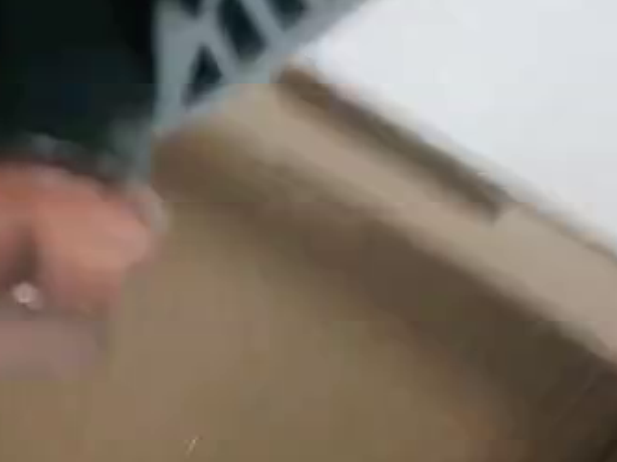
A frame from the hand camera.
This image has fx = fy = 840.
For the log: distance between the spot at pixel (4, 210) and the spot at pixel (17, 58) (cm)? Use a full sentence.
The estimated distance from the spot at pixel (17, 58) to the spot at pixel (4, 210) is 1.4cm.
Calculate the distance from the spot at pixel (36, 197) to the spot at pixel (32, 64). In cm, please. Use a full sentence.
The actual distance between the spot at pixel (36, 197) and the spot at pixel (32, 64) is close to 1.2cm.
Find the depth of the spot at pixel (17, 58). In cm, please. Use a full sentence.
The image puts the spot at pixel (17, 58) at a depth of 7.3cm.
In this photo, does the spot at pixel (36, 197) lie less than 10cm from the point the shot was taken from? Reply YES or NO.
YES
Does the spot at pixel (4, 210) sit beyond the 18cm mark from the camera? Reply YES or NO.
NO
